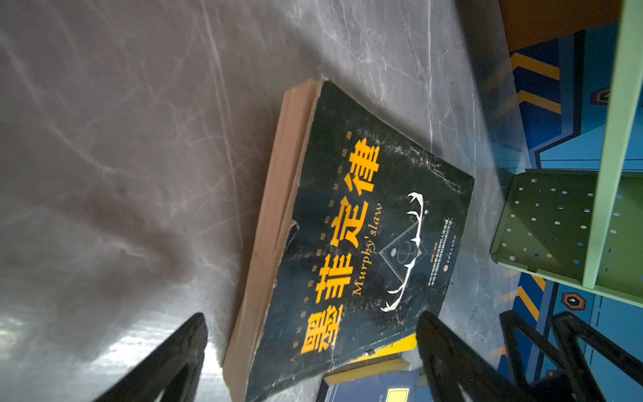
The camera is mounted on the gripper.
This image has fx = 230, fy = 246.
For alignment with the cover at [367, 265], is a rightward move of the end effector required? yep
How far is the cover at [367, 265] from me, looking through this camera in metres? 0.152
